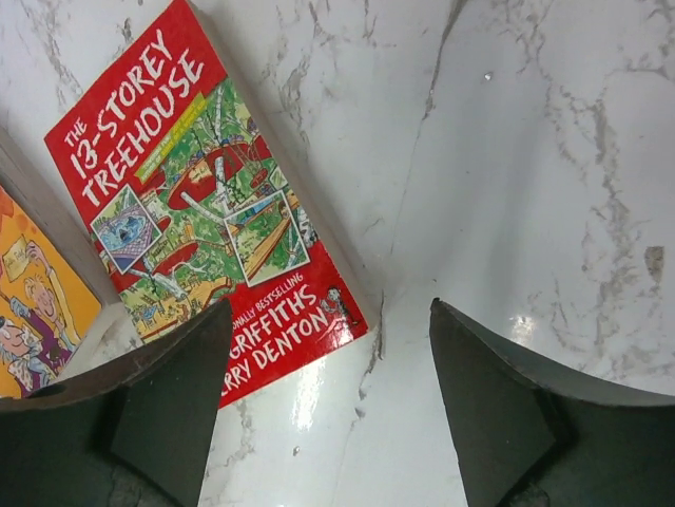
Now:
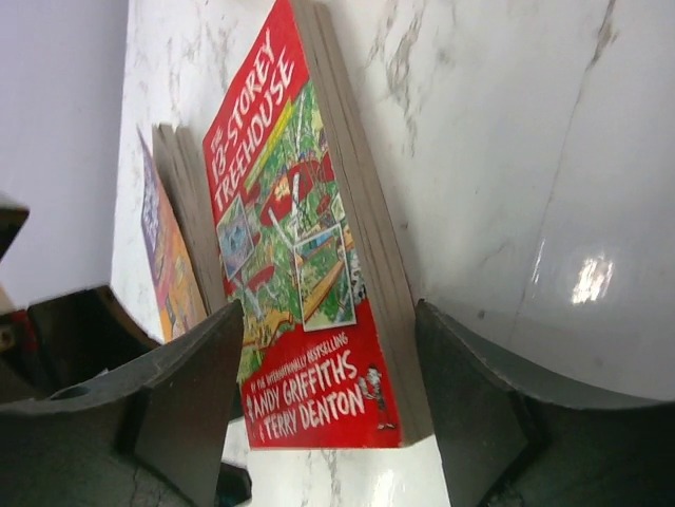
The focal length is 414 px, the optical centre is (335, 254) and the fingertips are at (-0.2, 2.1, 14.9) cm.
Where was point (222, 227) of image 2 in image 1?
[101, 222]
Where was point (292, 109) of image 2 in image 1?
[206, 102]
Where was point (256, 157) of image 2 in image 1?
[154, 147]
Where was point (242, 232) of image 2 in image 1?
[138, 221]
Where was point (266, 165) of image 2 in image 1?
[171, 153]
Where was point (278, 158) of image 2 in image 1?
[191, 145]
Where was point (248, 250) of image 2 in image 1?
[152, 237]
